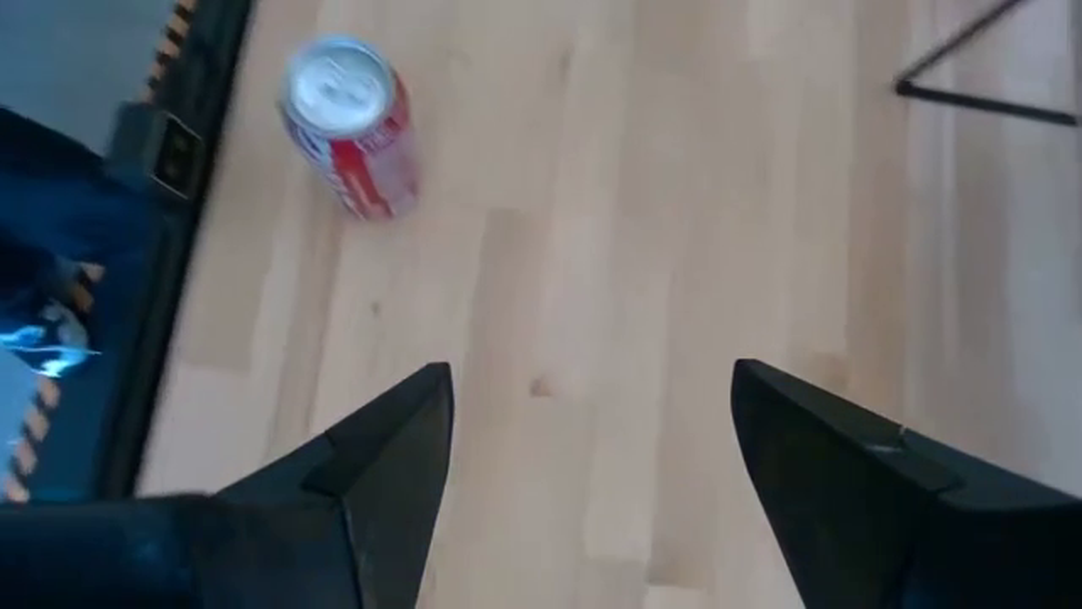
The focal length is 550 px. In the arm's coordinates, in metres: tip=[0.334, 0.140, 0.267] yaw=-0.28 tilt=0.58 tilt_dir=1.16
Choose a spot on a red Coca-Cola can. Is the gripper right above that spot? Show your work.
Red Coca-Cola can: at (349, 122)
Spot straight below the gripper: (524, 419)
Offset right in the picture ≈ -0.094 m
Offset up in the picture ≈ 0.142 m
Picture right, in the arm's axes = (cos(yaw), sin(yaw)) = (cos(-0.28), sin(-0.28)) = (0.961, -0.276)
Picture up, in the arm's axes = (-sin(yaw), cos(yaw)) = (0.276, 0.961)
Move = offset right × picture right + offset up × picture up = -0.094 × (0.961, -0.276) + 0.142 × (0.276, 0.961) = (-0.051, 0.162) m
Goal = tip + move = (0.334, 0.140) + (-0.051, 0.162) = (0.283, 0.302) m
Length of the move = √((-0.051)² + 0.162²) = 0.170 m
Lined up (within 0.02 m)? 0.170 ≥ 0.02, so no
